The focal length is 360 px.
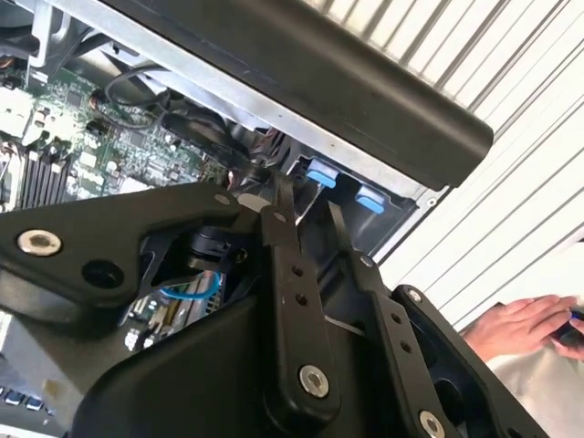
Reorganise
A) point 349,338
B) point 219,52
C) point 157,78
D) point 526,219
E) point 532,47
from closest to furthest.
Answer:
point 349,338 → point 219,52 → point 157,78 → point 532,47 → point 526,219

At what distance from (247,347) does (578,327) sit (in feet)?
2.360

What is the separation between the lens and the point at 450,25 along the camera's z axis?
0.281 m

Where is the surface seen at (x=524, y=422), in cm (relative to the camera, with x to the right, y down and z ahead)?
(5.3, 4.7, 8.2)

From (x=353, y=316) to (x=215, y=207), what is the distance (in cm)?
5.0

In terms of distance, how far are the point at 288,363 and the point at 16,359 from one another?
0.049 m

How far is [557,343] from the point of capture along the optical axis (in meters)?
0.619

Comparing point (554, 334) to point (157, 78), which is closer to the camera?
point (157, 78)

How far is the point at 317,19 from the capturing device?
149 millimetres

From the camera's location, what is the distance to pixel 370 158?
175 mm

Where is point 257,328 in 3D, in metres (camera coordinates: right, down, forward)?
(-0.007, 0.024, 0.080)

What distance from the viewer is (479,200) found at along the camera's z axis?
376 mm

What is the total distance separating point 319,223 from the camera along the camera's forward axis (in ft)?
0.496

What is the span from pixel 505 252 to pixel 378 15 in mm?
302

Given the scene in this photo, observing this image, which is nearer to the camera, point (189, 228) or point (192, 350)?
point (192, 350)

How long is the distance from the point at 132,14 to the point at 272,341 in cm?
14.1

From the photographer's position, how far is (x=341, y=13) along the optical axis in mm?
277

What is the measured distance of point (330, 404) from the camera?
62 millimetres

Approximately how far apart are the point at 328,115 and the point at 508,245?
1.146 ft

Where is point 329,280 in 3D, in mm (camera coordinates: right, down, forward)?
(14, 22, 127)

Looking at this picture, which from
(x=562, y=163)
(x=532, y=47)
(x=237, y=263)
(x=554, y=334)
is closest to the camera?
(x=237, y=263)

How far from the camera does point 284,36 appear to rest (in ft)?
0.480
